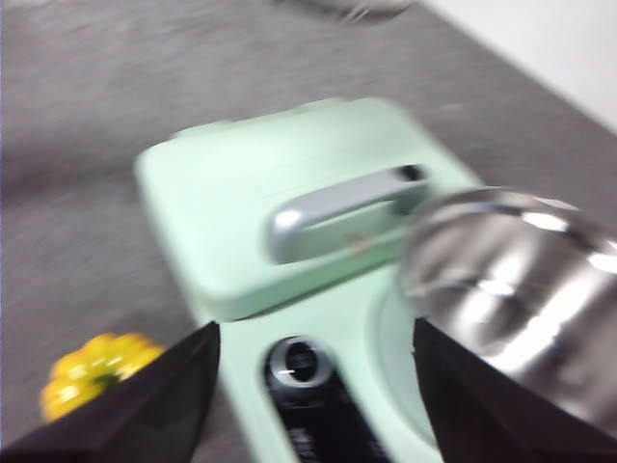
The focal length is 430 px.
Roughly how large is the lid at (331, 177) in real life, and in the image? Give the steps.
Real size ≈ 25.8 cm
Endpoints: (162, 244), (431, 139)
Apparent size = sqrt((431 - 162)^2 + (244 - 139)^2) = 289 px
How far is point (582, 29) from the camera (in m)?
0.640
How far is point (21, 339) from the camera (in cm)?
33.4
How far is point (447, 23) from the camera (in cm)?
80.8
